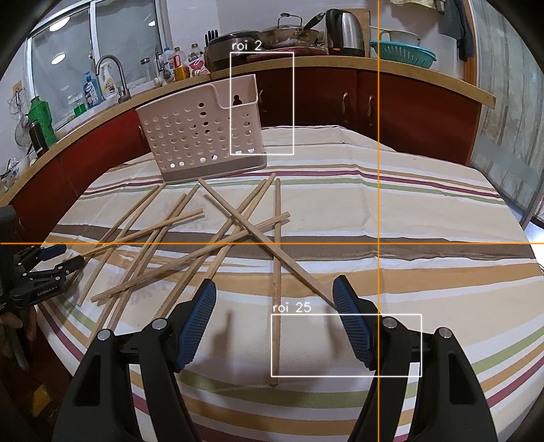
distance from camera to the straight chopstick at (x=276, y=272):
18.0 centimetres
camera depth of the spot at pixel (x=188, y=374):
11.9 centimetres
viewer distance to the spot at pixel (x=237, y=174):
31.4 centimetres
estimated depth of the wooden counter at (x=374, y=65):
38.6 centimetres
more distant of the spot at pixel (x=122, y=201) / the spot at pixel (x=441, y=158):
The spot at pixel (x=441, y=158)
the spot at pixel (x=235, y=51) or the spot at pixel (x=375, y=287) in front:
The spot at pixel (x=375, y=287)
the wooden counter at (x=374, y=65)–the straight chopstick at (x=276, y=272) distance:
59.7 centimetres
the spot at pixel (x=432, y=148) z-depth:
44.0 centimetres
